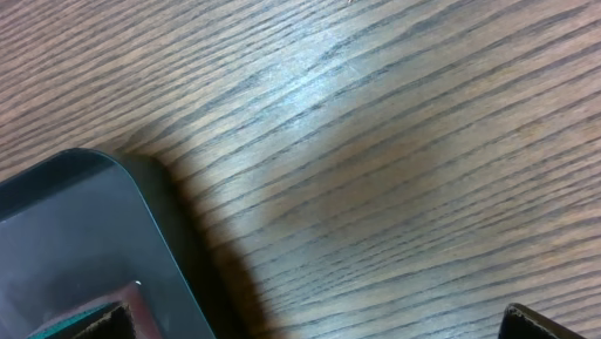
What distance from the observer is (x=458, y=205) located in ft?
0.603

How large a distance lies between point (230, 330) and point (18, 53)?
6.89 inches

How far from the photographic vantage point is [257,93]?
187mm

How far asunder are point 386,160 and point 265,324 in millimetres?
110

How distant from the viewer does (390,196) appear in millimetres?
187

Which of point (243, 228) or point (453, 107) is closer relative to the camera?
point (453, 107)

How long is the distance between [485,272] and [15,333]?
0.869 feet

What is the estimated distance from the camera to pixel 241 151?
19.2cm

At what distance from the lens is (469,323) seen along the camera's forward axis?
193 millimetres

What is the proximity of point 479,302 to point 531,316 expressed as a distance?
12.6 centimetres

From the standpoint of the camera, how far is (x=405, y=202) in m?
0.187

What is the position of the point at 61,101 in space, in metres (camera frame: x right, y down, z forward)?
(-0.122, -0.035, 0.199)

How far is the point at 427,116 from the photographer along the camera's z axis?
17.9 centimetres

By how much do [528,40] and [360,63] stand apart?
0.076 meters

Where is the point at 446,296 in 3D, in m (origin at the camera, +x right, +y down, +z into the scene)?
(0.076, 0.066, 0.192)

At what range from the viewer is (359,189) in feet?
0.618

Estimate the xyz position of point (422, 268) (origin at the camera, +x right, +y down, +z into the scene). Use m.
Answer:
(0.063, 0.051, 0.191)

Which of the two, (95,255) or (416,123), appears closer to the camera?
(416,123)

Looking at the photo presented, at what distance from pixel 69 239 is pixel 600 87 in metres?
0.275

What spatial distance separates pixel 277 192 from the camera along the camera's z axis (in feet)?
0.635
